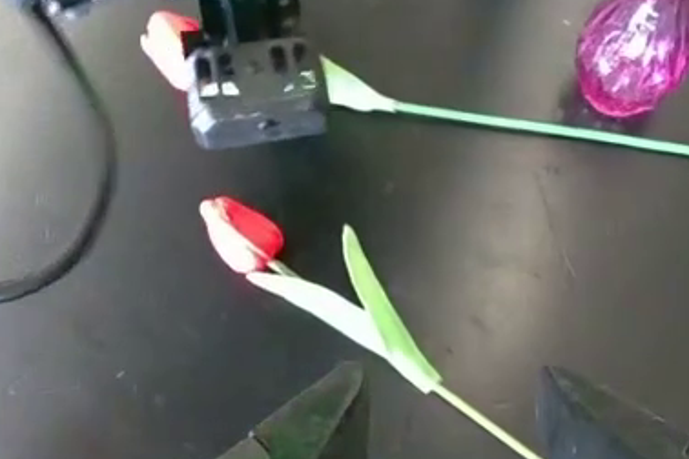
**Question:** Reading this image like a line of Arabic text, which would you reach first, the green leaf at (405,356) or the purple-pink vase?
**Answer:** The purple-pink vase.

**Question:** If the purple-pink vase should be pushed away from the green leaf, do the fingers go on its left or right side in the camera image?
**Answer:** Left.

